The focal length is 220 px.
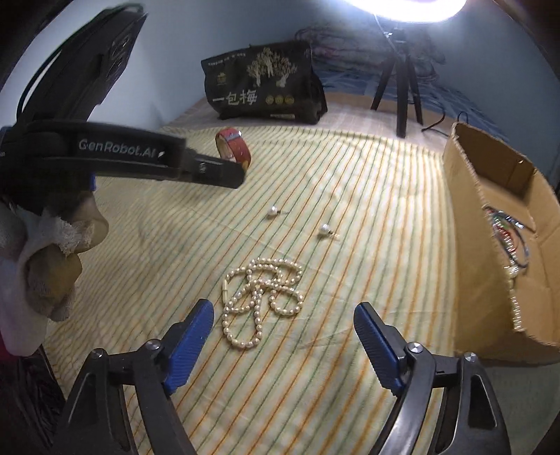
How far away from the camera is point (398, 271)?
144mm

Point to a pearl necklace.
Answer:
(257, 284)

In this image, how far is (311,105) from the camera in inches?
11.59

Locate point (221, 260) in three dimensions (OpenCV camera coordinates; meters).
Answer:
(-0.049, 0.014, 0.173)

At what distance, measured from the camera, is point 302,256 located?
0.165 m

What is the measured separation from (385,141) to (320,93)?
0.150 meters

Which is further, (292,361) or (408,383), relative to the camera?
(292,361)

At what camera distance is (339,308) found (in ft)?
0.446

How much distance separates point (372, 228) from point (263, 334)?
0.394 ft

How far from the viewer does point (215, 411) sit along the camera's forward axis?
0.337 ft

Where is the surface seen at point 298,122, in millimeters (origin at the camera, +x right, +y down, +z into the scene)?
(29, -208, 328)

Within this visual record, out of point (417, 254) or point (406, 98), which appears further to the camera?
point (406, 98)

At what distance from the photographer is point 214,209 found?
0.702 ft

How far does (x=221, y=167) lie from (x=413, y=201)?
0.180 m

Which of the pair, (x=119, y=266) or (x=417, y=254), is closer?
(x=417, y=254)

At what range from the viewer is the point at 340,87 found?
1.684 ft

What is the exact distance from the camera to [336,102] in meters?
0.391

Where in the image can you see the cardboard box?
(496, 245)

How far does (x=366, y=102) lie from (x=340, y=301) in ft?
1.534
